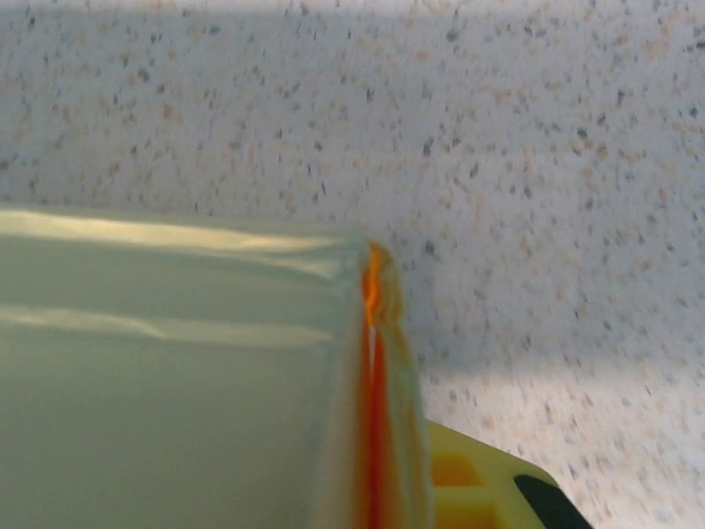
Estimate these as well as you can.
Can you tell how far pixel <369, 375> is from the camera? 5.3 inches
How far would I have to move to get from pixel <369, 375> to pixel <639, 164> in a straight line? 4.2 inches
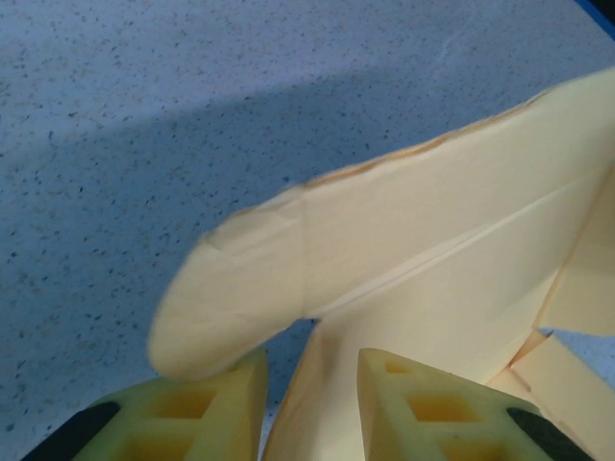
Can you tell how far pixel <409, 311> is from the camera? 4.6 inches
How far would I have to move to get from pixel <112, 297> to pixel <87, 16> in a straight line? 8.0 inches
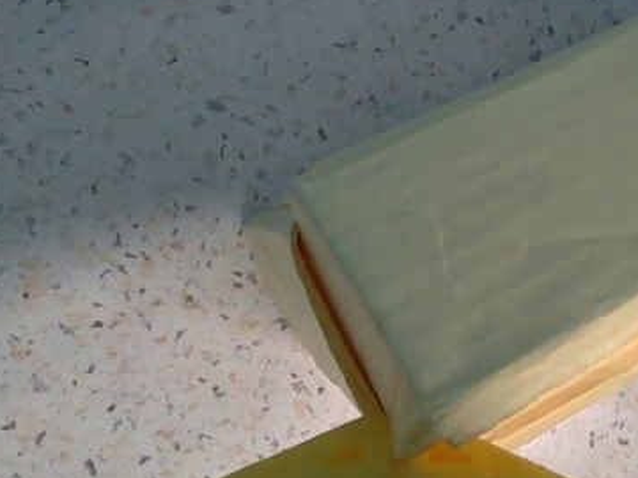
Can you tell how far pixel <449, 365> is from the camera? 2.8 inches
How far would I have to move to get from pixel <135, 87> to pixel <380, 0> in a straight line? 2.8 inches
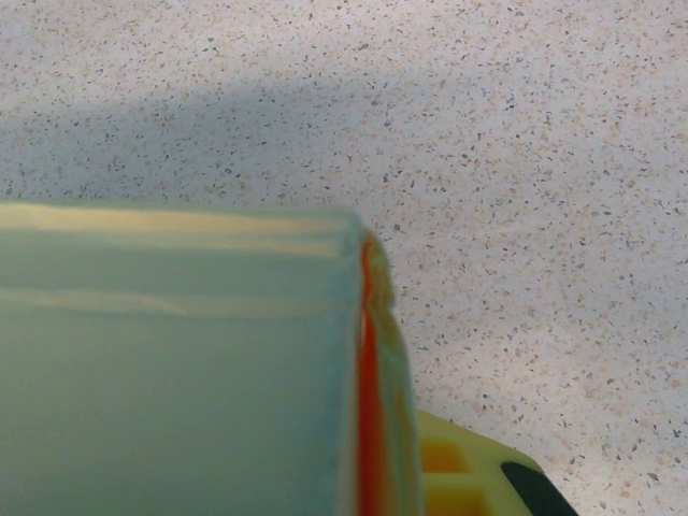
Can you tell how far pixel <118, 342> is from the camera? 7.5 inches
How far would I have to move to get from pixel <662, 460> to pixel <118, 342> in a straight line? 10.1 inches
